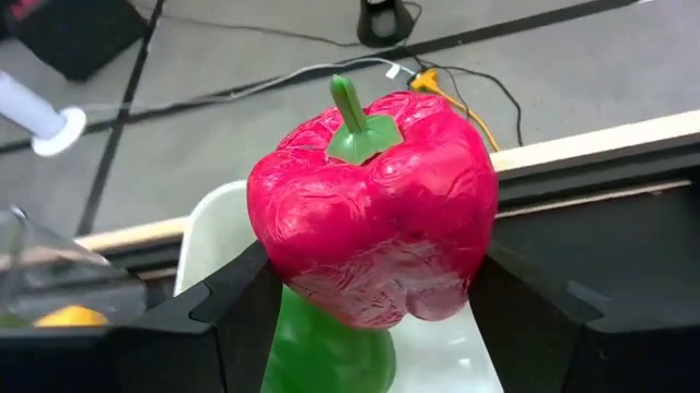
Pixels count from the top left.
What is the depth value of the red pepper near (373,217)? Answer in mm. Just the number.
78
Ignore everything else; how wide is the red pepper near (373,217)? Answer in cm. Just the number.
6.1
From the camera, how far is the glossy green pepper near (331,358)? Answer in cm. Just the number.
14.0
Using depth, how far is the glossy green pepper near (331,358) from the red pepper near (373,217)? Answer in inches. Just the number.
3.4
